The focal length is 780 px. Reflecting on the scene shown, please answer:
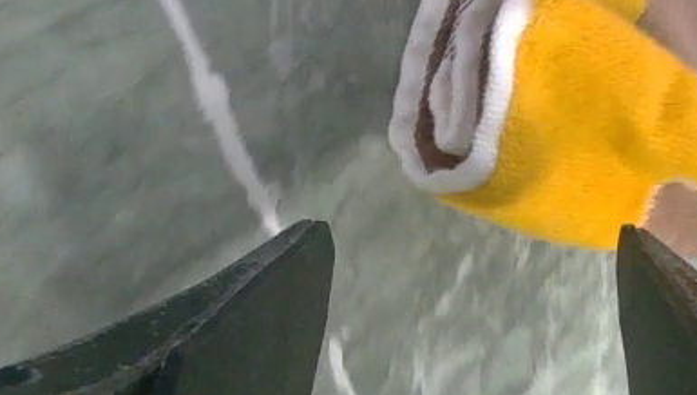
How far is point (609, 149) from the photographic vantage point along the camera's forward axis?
167 millimetres

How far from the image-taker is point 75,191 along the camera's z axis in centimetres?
15.2

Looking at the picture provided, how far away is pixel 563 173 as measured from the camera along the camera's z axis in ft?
0.545

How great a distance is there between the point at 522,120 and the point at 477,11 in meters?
0.026

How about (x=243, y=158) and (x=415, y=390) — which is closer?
(x=243, y=158)

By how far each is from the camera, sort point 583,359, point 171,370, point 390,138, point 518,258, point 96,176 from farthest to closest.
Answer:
1. point 583,359
2. point 518,258
3. point 390,138
4. point 96,176
5. point 171,370

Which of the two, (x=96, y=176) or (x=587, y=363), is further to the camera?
(x=587, y=363)

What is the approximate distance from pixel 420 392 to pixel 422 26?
0.305 feet

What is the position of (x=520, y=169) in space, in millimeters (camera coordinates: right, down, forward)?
(37, -6, 163)

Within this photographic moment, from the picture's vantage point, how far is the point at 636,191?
0.173m

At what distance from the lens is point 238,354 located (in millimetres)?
101

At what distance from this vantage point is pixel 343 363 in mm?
190

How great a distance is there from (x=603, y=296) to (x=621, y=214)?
69 mm

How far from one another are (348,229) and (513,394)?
3.12 inches

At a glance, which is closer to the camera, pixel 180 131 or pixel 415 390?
pixel 180 131

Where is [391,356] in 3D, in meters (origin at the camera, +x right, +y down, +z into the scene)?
(0.012, 0.039, 0.198)

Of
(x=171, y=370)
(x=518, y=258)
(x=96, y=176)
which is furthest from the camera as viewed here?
(x=518, y=258)

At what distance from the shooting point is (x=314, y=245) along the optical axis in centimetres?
13.6

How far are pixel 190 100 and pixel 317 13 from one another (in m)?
0.033

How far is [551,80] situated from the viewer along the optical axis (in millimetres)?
159

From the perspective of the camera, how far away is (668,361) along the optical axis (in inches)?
3.71

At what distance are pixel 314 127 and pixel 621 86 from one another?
0.222 feet

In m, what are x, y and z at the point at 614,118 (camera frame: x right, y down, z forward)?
(0.058, -0.017, 0.163)
